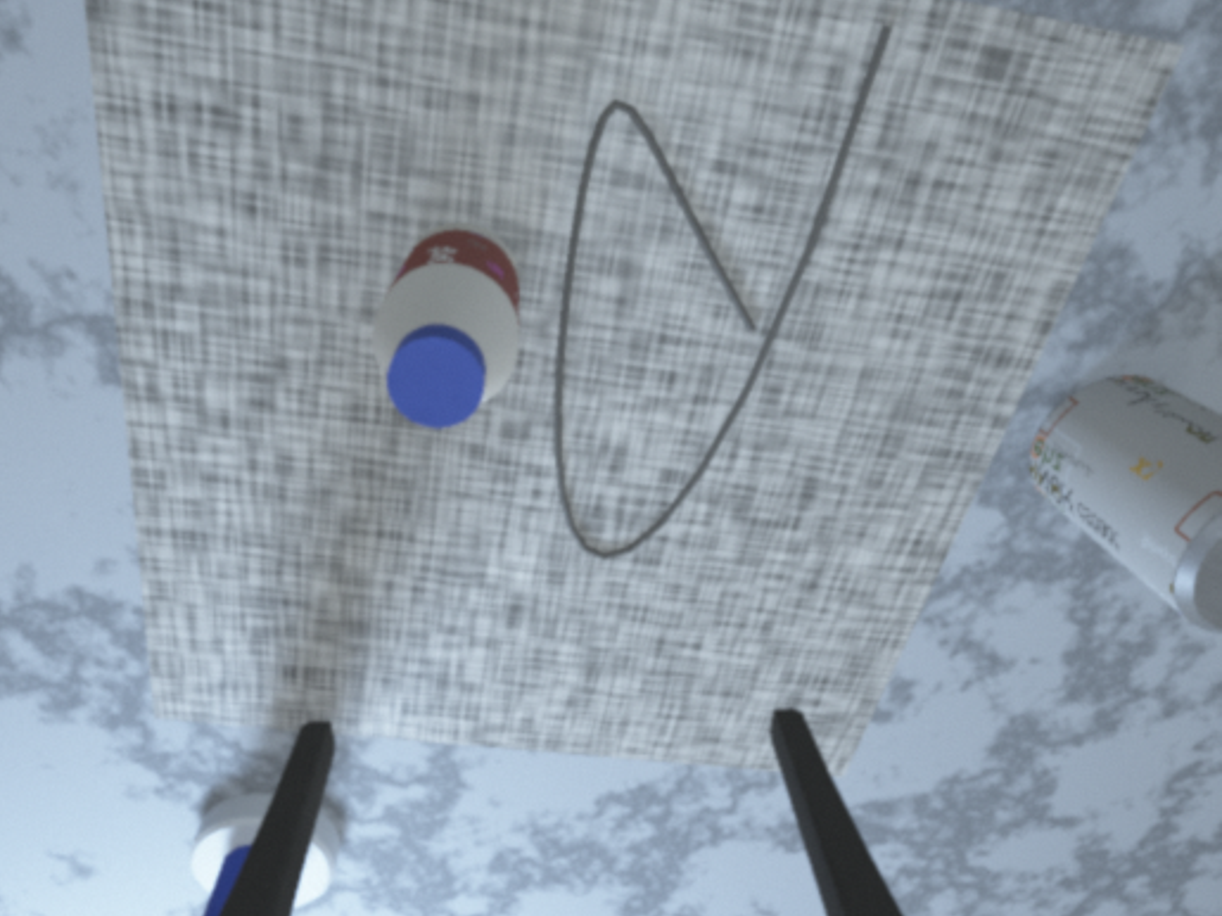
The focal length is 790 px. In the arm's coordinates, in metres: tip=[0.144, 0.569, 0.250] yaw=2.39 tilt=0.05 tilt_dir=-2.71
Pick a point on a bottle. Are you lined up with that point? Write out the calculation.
Bottle: at (449, 326)
Where the gripper would land: (534, 319)
Gap right in the image ≈ -0.028 m
Gap up in the image ≈ 0.033 m
Image right, in the arm's axes = (cos(yaw), sin(yaw)) = (cos(2.39), sin(2.39)) = (-0.731, 0.683)
Image up, in the arm's axes = (-sin(yaw), cos(yaw)) = (-0.683, -0.731)
Move = gap right · image right + gap up · image up = -0.028 · (-0.731, 0.683) + 0.033 · (-0.683, -0.731) = (-0.002, -0.043) m
New position = tip + move = (0.144, 0.569) + (-0.002, -0.043) = (0.142, 0.526) m
Distance to move = √((-0.002)² + (-0.043)²) = 0.043 m
Lined up (within 0.02 m)? 0.043 ≥ 0.02, so no
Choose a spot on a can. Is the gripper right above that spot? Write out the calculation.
Can: at (1142, 485)
Where the gripper would land: (534, 319)
Gap right in the image ≈ 0.250 m
Gap up in the image ≈ -0.055 m
Image right, in the arm's axes = (cos(yaw), sin(yaw)) = (cos(2.39), sin(2.39)) = (-0.731, 0.683)
Image up, in the arm's axes = (-sin(yaw), cos(yaw)) = (-0.683, -0.731)
Move = gap right · image right + gap up · image up = 0.250 · (-0.731, 0.683) + (-0.055) · (-0.683, -0.731) = (-0.145, 0.211) m
New position = tip + move = (0.144, 0.569) + (-0.145, 0.211) = (-0.001, 0.780) m
Distance to move = √((-0.145)² + 0.211²) = 0.256 m
Lined up (within 0.02 m)? 0.256 ≥ 0.02, so no
